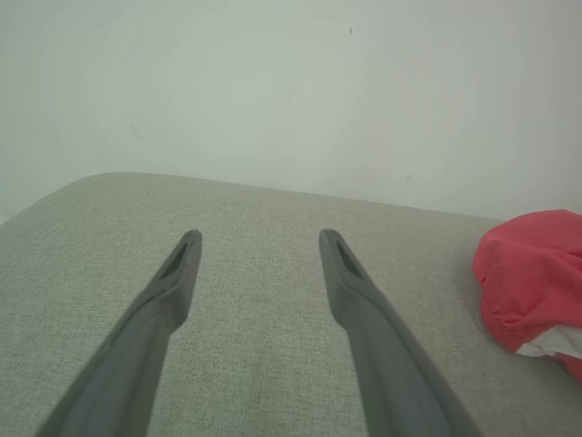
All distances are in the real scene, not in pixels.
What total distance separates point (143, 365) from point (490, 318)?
292 millimetres

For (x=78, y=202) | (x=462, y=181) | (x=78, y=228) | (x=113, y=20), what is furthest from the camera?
(x=462, y=181)

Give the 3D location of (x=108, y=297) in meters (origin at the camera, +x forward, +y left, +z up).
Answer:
(0.228, 0.153, -0.066)

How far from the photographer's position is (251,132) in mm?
607

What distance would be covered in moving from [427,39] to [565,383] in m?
0.54

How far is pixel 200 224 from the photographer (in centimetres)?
33.7

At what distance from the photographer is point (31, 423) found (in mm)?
143

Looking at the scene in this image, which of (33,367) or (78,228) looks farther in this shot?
(78,228)

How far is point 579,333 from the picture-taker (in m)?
0.21

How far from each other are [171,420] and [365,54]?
0.61m

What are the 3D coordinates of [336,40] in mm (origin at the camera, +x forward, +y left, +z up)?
(544, -80, 317)

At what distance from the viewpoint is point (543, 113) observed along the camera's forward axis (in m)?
0.61

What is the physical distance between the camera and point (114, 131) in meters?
0.60

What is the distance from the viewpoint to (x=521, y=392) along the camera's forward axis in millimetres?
220

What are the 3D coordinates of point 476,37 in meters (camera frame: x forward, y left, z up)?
(0.548, -0.324, 0.316)

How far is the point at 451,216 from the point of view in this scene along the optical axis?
0.48m

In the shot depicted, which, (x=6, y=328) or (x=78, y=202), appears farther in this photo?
(x=78, y=202)

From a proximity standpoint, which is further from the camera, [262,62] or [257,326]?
[262,62]

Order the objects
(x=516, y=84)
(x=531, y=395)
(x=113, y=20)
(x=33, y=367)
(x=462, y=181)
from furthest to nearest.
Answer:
(x=462, y=181)
(x=516, y=84)
(x=113, y=20)
(x=531, y=395)
(x=33, y=367)

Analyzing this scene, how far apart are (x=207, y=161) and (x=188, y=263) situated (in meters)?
0.58

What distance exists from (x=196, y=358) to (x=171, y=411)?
37 millimetres

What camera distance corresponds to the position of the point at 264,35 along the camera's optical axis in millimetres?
536

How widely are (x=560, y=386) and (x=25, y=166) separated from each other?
0.96 metres
